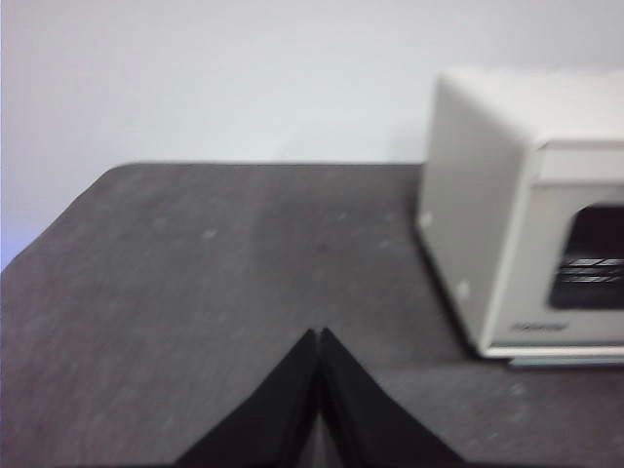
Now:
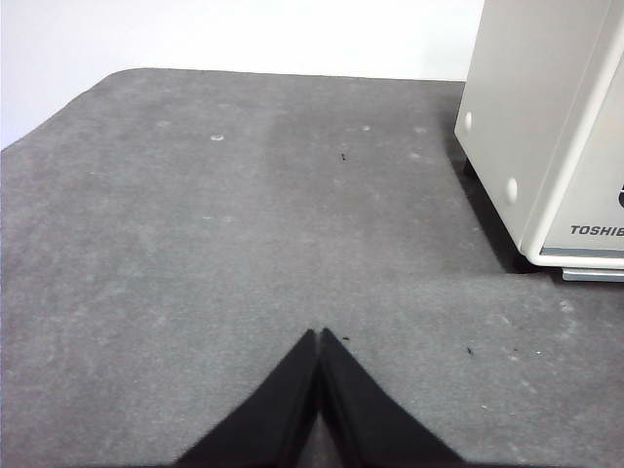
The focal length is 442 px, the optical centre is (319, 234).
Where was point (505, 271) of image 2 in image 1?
[464, 358]
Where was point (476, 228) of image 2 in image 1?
[440, 315]
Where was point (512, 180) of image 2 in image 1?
[465, 282]
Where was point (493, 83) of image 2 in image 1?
[444, 194]
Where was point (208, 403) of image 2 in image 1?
out of view
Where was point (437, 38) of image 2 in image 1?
[401, 129]
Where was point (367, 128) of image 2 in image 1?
[342, 216]
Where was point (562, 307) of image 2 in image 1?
[512, 392]
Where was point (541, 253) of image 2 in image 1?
[490, 347]
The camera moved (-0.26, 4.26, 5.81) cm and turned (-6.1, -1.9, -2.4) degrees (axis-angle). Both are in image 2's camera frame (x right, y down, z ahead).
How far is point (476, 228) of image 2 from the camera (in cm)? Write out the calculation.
Same point in image 1: (440, 315)
Lens distortion: small
Corrected for the turn = (440, 315) rotated by (6.1, 1.9, 2.4) degrees = (452, 273)
Shift in y = 273 - 228 = 45 px
Pixels from centre = 273 - 234 = 39 px
Depth = (focal length · move down - pixels from centre · move ahead) / shift = (442 · 4.26 - 39 · 5.81) / 45 = (1882.92 - 226.59) / 45 = 1656.33 / 45 = 36.8 cm
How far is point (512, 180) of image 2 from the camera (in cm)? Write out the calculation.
Same point in image 1: (465, 282)
Lens distortion: small
Corrected for the turn = (465, 282) rotated by (6.1, 1.9, 2.4) degrees = (479, 241)
Shift in y = 241 - 180 = 61 px
Pixels from centre = 241 - 234 = 7 px
Depth = (focal length · move down - pixels from centre · move ahead) / shift = (442 · 4.26 - 7 · 5.81) / 61 = (1882.92 - 40.67) / 61 = 1842.25 / 61 = 30.2 cm
